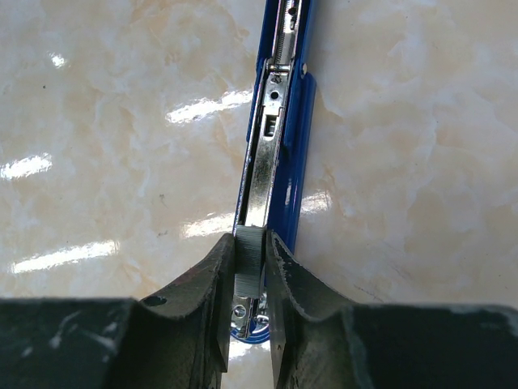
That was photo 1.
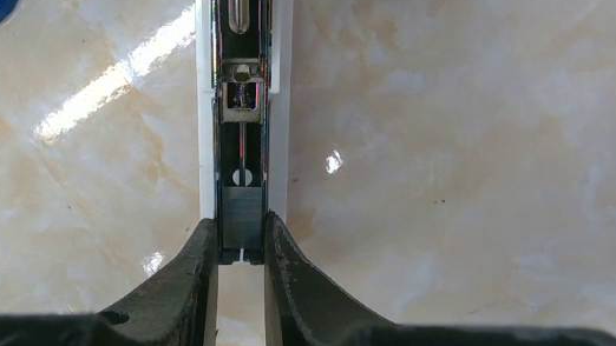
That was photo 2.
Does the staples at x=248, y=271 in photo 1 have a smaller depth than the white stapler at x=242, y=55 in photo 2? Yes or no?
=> No
